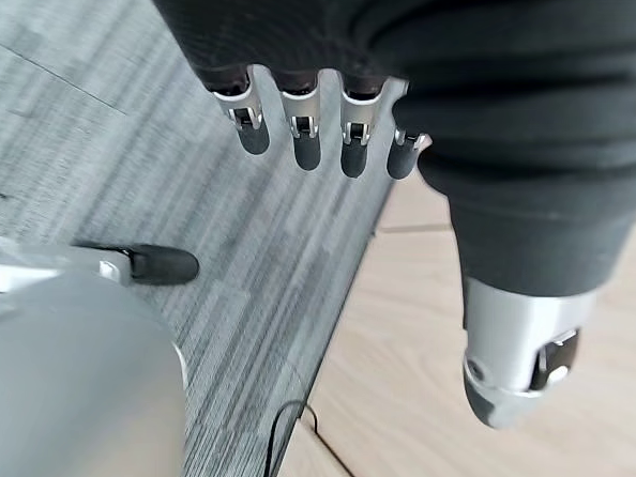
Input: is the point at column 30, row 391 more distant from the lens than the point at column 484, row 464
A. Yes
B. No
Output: B
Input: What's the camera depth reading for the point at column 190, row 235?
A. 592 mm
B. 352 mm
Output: A
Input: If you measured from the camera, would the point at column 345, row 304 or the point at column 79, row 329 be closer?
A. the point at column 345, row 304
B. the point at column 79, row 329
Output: B
